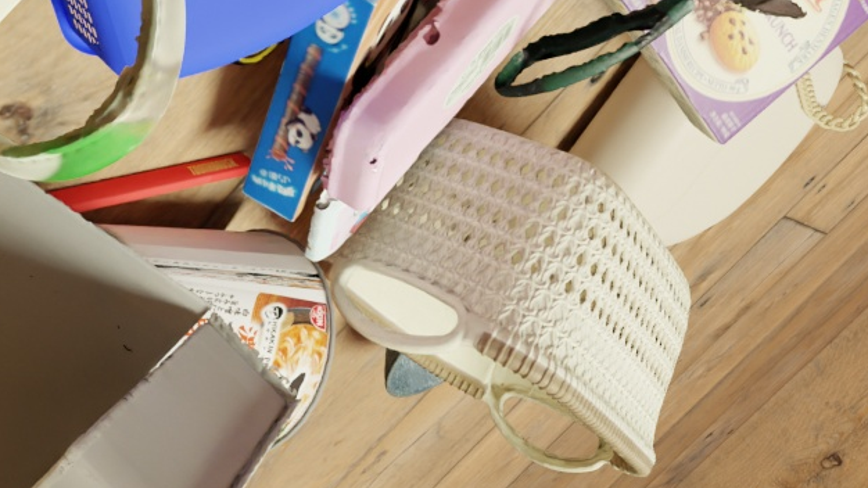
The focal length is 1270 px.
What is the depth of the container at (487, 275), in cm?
76.5
